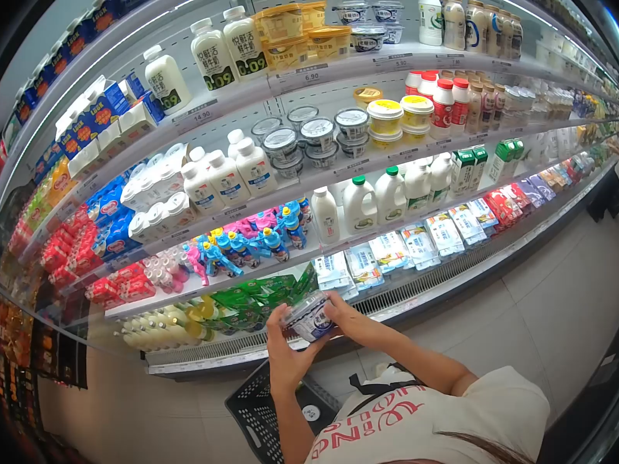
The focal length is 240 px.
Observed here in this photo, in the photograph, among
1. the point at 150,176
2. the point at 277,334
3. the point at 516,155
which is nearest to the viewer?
the point at 277,334

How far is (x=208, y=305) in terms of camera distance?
1.056m

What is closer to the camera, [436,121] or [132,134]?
[132,134]

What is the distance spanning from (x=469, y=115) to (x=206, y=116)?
736mm

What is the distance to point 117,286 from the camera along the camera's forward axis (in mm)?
883

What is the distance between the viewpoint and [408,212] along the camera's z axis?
84.3 centimetres

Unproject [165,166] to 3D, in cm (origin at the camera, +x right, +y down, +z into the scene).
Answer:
(-38.3, -17.3, 52.9)

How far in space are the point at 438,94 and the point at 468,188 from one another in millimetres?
500

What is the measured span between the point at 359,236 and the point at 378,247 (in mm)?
188

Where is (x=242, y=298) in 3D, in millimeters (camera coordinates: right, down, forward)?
(-320, 317, 1076)

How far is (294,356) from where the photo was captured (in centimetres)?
34.9

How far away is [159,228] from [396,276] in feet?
3.201

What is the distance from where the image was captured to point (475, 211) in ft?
3.306

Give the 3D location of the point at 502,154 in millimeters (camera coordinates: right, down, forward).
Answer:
(854, -349, 756)

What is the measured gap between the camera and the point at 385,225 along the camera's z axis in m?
0.876

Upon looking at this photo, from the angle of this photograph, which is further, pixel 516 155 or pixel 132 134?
pixel 516 155

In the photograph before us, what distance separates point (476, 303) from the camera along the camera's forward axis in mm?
1315

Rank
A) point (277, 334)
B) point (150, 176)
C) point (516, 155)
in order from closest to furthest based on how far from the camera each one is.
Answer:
1. point (277, 334)
2. point (150, 176)
3. point (516, 155)

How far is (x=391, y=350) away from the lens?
1.141 ft

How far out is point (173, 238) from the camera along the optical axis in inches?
23.72

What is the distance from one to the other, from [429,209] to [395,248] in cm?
22.4

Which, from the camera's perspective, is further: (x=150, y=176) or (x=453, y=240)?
(x=453, y=240)

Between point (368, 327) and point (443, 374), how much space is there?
19.3cm
